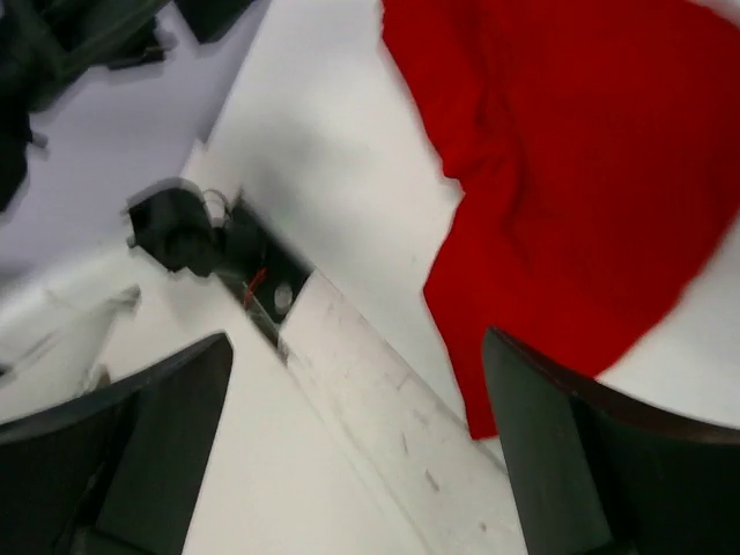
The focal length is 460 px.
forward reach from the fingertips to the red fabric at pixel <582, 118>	19.0 cm
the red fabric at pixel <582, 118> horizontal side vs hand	right
